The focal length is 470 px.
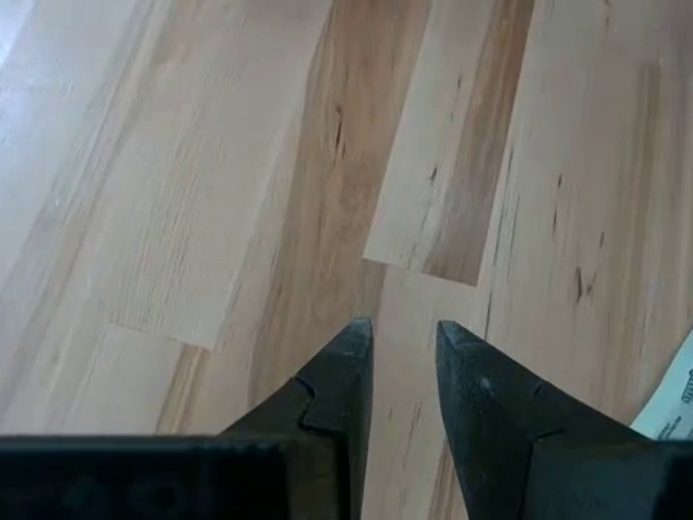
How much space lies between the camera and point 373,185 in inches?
7.24

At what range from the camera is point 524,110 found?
0.618 ft

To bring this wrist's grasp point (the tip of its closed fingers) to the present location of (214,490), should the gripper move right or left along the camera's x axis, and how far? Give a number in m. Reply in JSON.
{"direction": "left", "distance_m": 0.025}

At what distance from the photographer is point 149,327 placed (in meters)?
0.175

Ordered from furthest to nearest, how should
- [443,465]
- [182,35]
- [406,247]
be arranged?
[182,35]
[406,247]
[443,465]

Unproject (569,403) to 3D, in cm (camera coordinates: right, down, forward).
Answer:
(3.3, 2.1, 6.7)

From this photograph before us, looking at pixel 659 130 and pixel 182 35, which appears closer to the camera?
pixel 659 130

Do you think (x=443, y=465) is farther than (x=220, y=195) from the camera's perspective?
No

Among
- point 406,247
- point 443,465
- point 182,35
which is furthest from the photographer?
point 182,35

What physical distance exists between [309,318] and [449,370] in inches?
3.27

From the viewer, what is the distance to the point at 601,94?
18.8 cm

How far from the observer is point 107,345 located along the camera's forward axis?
174 mm

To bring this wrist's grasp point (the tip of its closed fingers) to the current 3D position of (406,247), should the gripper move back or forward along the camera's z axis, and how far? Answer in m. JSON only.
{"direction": "forward", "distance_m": 0.068}

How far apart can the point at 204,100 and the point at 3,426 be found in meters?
0.144

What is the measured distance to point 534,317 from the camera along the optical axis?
0.166 metres

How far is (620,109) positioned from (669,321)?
0.287ft

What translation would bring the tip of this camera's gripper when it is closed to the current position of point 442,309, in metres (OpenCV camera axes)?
(0.020, -0.002, 0.060)

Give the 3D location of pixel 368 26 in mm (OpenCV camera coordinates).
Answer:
(10, -102, 205)

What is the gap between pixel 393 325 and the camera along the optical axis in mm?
169

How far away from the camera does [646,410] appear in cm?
15.3

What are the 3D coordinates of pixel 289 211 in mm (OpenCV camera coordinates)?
(-22, -19, 184)

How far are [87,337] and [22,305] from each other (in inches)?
1.17

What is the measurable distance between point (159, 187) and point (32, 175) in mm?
54

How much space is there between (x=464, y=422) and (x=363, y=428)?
20 mm

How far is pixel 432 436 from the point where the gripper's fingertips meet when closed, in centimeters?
6.5

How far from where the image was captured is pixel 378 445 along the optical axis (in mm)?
158
